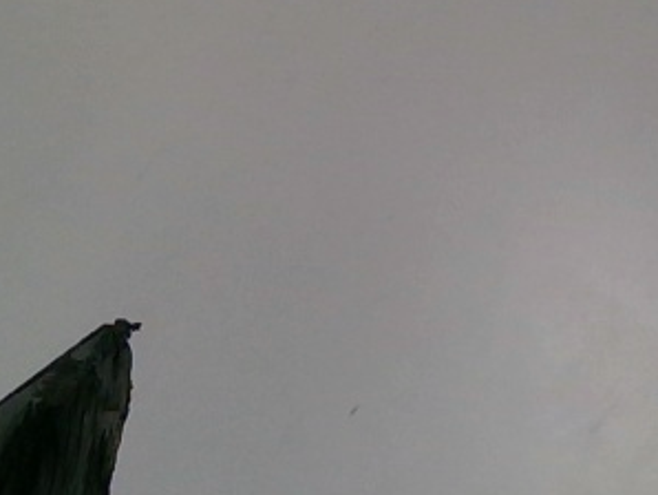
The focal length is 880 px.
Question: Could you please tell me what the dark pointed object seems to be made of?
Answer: It looks like weathered wood, though the image is too dark to be certain.

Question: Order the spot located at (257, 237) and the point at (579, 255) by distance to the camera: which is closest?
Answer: the point at (579, 255)

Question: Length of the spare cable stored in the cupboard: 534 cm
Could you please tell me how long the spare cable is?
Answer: The spare cable is 534 cm long.

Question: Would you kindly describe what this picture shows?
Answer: A dark, rough object with a pointed tip rises from the lower left corner against a mostly plain, pale grey surface with a small dark mark on it.

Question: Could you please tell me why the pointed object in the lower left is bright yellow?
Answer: The pointed object is not bright yellow; it is very dark, nearly black.

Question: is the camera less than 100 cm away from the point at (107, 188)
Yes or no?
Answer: yes

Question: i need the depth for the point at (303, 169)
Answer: roughly 52.5 cm

